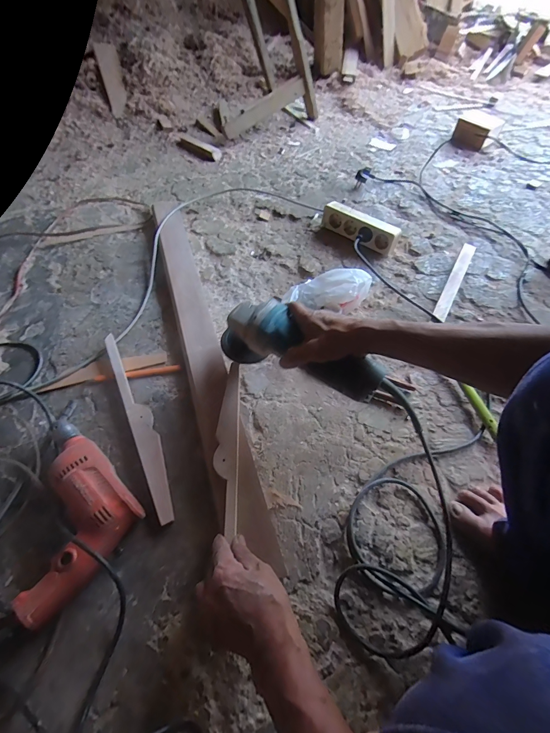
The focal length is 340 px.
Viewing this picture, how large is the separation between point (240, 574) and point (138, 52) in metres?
1.61

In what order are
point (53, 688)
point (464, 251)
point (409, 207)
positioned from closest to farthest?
point (53, 688)
point (464, 251)
point (409, 207)

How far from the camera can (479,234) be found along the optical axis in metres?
0.85

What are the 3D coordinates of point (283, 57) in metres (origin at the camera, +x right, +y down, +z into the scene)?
(0.036, -1.297, 1.411)

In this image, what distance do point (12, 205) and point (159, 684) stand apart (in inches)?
45.58

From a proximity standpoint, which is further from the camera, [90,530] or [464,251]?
[464,251]

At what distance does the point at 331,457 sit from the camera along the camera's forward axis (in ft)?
1.76

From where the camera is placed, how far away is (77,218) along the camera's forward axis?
89.1cm

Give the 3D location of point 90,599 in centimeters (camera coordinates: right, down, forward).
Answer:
(-23.7, 30.1, 43.2)

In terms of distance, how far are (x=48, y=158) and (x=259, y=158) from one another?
69.0 cm

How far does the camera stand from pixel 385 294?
754mm

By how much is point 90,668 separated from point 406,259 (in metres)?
0.92

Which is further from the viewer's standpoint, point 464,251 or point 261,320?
point 464,251

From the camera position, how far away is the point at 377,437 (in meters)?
0.56

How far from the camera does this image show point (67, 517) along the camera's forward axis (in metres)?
0.45

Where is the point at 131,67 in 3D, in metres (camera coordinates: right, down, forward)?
(-0.503, -1.050, 1.181)

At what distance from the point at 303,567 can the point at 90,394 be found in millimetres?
455

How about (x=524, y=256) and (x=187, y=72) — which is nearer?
(x=524, y=256)

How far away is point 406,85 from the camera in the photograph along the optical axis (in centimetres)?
134.9

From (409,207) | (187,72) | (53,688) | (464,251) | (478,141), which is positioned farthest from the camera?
(187,72)

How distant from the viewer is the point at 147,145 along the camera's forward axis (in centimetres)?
111.9

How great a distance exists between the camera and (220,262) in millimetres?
798

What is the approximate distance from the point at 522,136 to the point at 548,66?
0.68 metres
